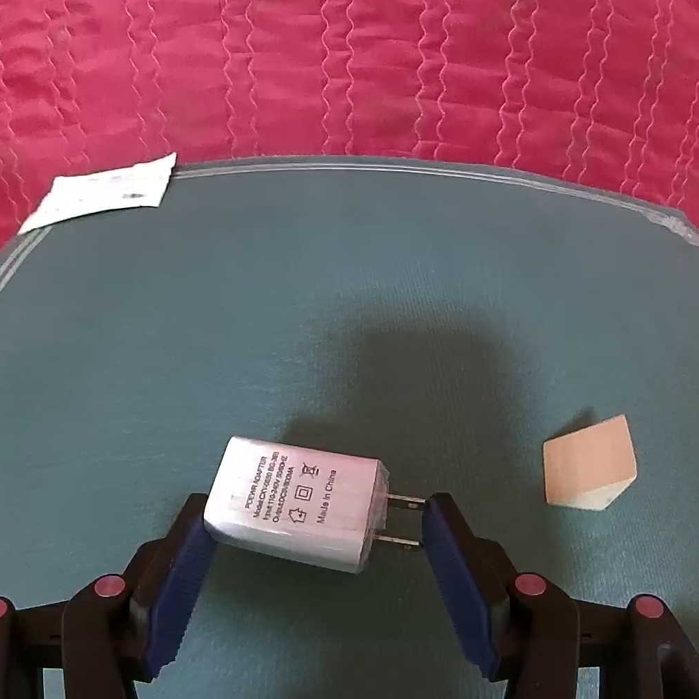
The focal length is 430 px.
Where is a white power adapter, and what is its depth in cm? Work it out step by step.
Location: (314, 507)
Edge pixels: (301, 561), (324, 451)
Apparent size = sqrt((324 - 301)**2 + (561 - 451)**2) = 112 px
Physical size ~ 2.9 cm
Depth = focal length * physical size / apparent size = 430 * 2.9 / 112 = 11.1 cm
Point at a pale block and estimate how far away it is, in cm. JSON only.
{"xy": [589, 466], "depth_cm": 14.0}
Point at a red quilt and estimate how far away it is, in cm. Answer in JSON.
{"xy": [485, 55], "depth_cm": 32.8}
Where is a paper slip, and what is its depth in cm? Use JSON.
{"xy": [129, 187], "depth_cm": 33.6}
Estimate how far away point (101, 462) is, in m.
0.16
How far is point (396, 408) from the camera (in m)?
0.18
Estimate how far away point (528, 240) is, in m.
0.28
